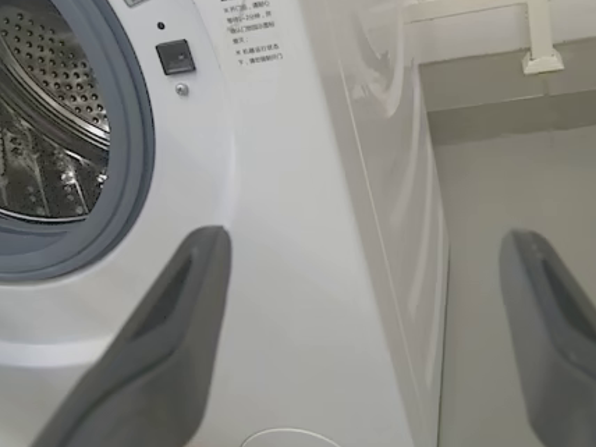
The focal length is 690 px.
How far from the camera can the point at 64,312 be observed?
0.613 m

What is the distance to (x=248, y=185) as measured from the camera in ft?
1.563

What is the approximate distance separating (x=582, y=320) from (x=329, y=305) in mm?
438

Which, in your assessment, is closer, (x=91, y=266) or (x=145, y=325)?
(x=145, y=325)

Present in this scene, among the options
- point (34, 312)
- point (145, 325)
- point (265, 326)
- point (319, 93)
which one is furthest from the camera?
point (34, 312)

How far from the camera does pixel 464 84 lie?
129.2 cm

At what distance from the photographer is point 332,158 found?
0.450 m

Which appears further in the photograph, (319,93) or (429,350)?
(429,350)

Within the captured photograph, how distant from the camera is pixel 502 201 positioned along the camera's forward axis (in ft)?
3.492

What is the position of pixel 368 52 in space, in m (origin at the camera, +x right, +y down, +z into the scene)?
(0.055, -0.142, 0.555)

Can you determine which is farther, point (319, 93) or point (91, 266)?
point (91, 266)

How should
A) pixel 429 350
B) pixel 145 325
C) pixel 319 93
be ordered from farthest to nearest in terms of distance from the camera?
1. pixel 429 350
2. pixel 319 93
3. pixel 145 325

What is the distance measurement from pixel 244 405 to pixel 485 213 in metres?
0.584

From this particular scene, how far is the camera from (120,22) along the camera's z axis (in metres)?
0.455

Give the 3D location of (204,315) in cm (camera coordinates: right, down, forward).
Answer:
(-1.3, 1.2, 9.4)

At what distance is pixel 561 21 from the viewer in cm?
132.1

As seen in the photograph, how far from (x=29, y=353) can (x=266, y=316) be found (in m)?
0.240

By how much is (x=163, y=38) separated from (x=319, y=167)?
133mm

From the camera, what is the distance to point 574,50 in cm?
130.8

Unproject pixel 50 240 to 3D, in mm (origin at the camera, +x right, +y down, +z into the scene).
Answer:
(-219, 13, 622)

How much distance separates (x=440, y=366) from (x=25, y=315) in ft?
1.442

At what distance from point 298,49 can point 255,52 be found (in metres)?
0.027

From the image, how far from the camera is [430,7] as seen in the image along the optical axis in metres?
1.255
